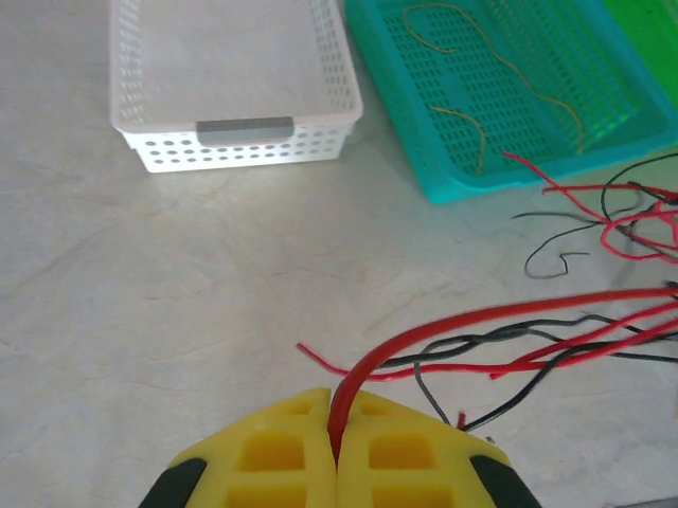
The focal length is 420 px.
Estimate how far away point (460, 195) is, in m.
0.407
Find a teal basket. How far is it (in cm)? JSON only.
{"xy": [568, 47], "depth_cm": 46.1}
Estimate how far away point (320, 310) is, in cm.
38.2
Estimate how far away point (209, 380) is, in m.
0.347
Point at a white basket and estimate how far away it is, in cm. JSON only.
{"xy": [225, 84], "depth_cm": 45.1}
